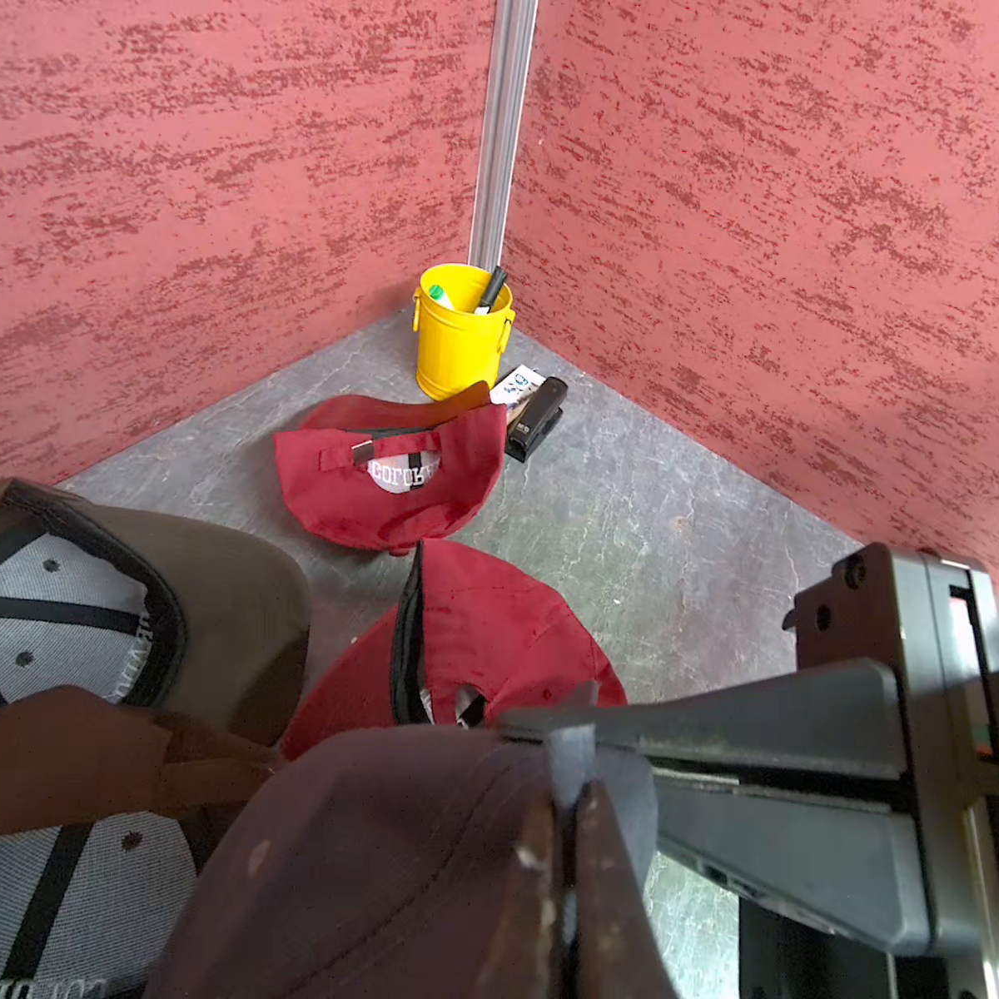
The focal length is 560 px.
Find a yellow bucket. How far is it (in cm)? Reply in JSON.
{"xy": [460, 338], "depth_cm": 59.0}
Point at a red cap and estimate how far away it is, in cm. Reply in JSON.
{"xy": [388, 469], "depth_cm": 54.8}
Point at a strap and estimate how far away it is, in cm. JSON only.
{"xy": [67, 757], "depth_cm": 23.8}
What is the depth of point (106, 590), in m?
0.406
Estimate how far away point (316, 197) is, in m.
0.542
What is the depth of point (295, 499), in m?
0.458
